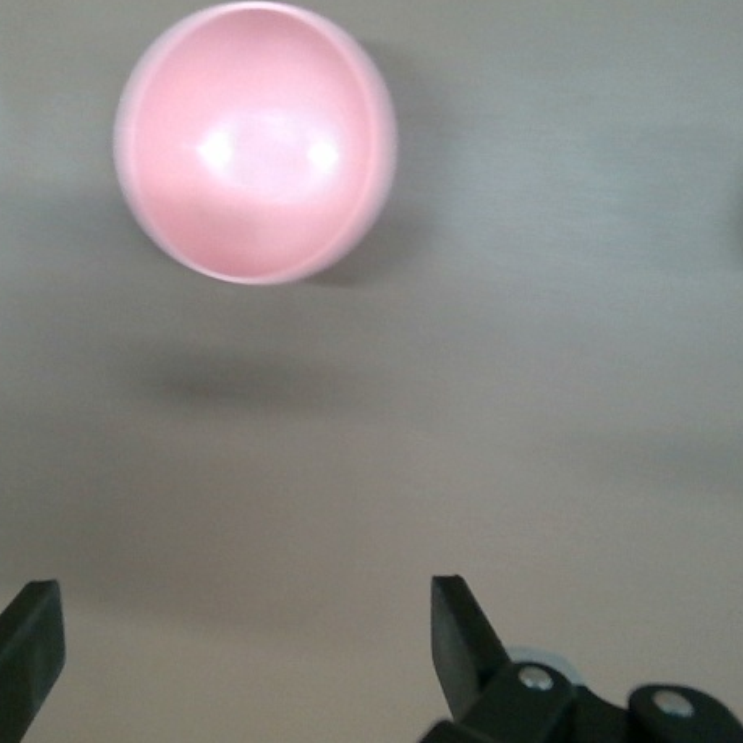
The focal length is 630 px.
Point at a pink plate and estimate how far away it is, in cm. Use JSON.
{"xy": [256, 144], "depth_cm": 36.0}
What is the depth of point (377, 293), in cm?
37.5
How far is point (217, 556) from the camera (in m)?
0.433
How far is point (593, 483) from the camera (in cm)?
37.7
